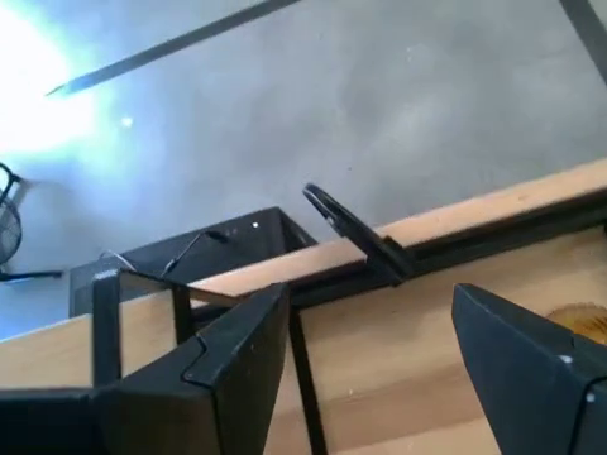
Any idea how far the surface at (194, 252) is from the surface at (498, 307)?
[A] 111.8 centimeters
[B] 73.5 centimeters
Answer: B
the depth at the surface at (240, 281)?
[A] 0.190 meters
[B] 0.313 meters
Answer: B
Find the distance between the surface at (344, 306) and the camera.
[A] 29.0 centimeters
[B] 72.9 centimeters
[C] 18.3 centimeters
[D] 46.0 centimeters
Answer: A
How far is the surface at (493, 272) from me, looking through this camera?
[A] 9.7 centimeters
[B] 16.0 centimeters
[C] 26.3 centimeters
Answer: C
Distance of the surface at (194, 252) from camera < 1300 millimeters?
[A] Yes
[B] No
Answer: A
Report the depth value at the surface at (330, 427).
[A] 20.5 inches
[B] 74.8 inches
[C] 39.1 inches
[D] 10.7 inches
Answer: D
